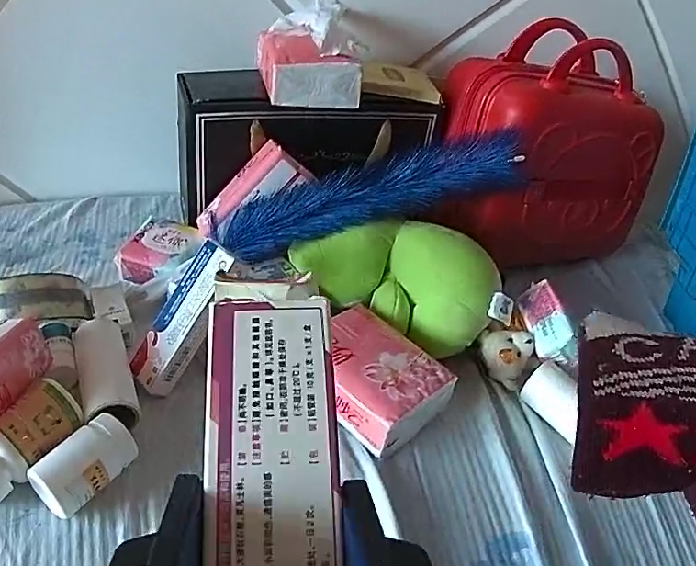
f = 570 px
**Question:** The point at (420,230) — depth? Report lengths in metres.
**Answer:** It's about 0.533 metres away.

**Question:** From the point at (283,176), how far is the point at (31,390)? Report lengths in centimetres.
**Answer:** It's about 29.8 centimetres.

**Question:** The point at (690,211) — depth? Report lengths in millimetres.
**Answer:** Estimated at 573 millimetres.

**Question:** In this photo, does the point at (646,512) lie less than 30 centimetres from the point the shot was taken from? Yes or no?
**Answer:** No.

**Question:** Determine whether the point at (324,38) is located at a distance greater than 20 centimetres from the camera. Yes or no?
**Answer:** Yes.

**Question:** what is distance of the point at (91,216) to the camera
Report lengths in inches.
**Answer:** It's about 25.9 inches away.

